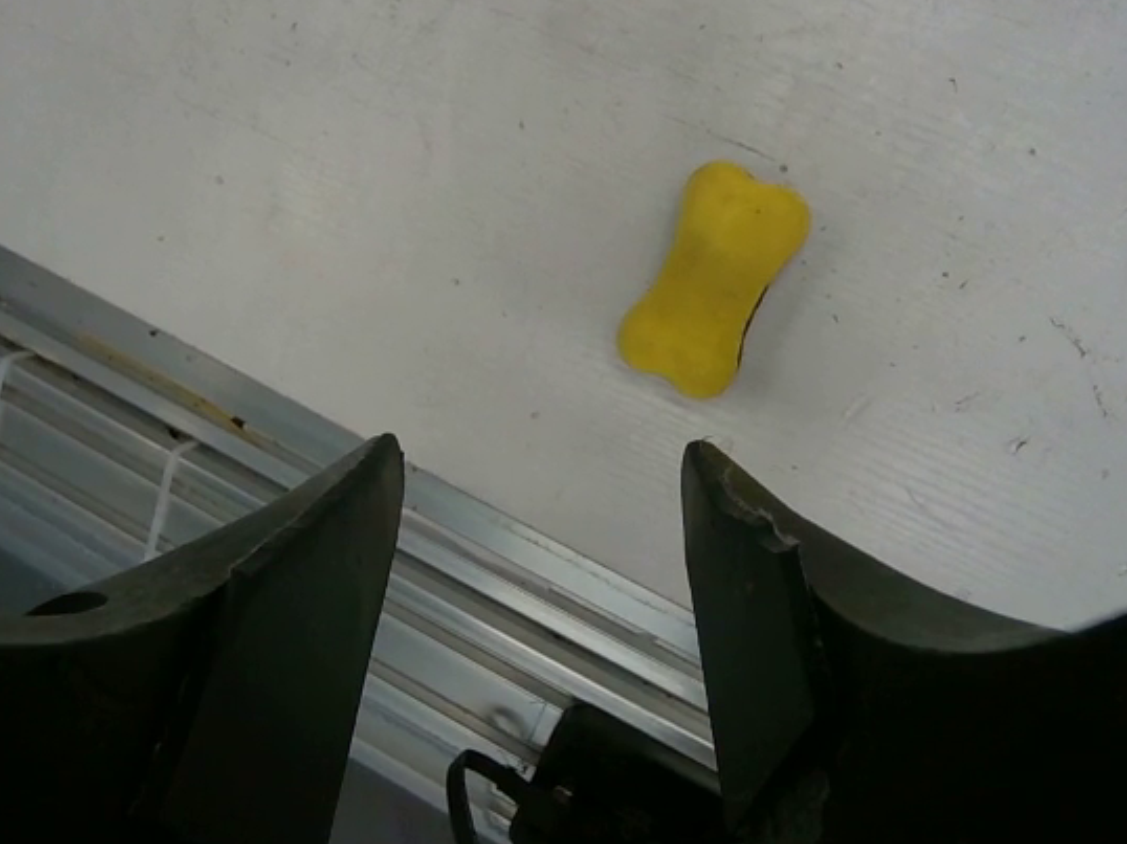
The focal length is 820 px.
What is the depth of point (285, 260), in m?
0.32
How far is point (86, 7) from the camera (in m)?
0.32
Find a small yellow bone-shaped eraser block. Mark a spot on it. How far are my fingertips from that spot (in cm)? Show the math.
Where the fingertips would meet: at (539, 456), depth ≈ 14.9 cm
Small yellow bone-shaped eraser block: at (744, 225), depth ≈ 25.5 cm
Forward = object depth - fingertip depth = 25.5 - 14.9 = 10.6 cm
Right of the fingertips ≈ 5.9 cm
Down from the fingertips ≈ -6.0 cm
Distance = √(forward² + right² + down²) = √(10.6² + 5.9² + (-6.0)²) = 13.5 cm
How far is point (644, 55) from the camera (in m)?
0.27
